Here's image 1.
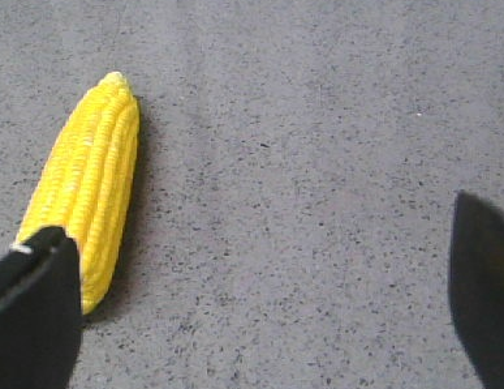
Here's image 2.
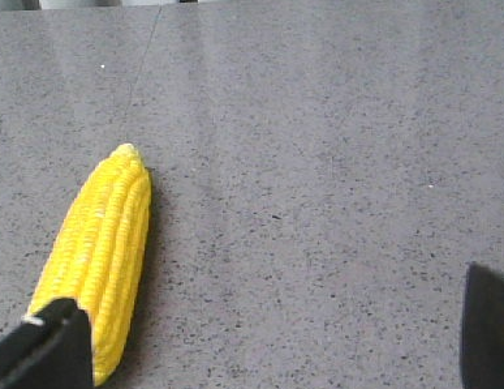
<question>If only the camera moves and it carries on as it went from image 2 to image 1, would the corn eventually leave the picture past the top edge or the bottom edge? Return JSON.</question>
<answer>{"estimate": "the top edge"}</answer>
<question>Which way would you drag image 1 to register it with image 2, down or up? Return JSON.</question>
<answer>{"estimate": "down"}</answer>
